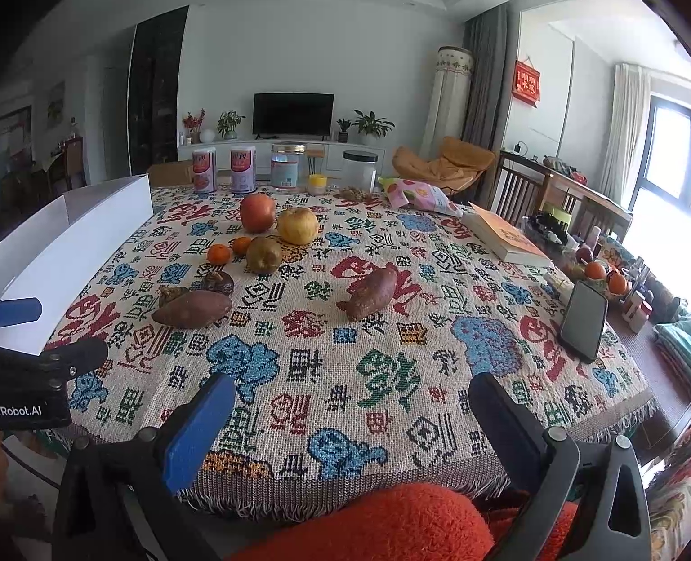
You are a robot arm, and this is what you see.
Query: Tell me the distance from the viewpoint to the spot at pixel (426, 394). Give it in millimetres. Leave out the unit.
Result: 229
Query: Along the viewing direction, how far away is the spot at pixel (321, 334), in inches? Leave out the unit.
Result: 11.1
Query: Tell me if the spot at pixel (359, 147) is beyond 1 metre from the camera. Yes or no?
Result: Yes
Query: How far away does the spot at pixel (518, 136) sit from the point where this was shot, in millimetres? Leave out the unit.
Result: 1983
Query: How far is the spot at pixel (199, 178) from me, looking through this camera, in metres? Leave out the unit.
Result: 0.617
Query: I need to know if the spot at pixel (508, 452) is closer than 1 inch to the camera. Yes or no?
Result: No
